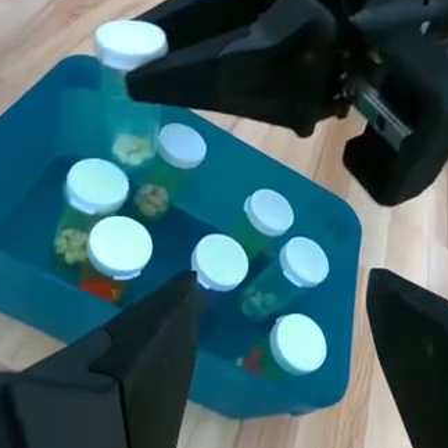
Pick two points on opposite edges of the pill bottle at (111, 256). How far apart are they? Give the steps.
Real size ~ 2.4 cm
Endpoints: (87, 244), (141, 271)
Size in pixels = sqrt((141 - 87)**2 + (271 - 244)**2) = 60 px
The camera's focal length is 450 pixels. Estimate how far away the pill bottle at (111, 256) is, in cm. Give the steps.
Depth = focal length * real size / size in pixels = 450 * 2.4 / 60 = 18.0 cm
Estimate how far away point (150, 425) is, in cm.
7.0
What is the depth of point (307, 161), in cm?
39.3
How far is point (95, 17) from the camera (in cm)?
37.2
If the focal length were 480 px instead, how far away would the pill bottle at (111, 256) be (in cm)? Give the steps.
Depth = focal length * real size / size in pixels = 480 * 2.4 / 60 = 19.2 cm
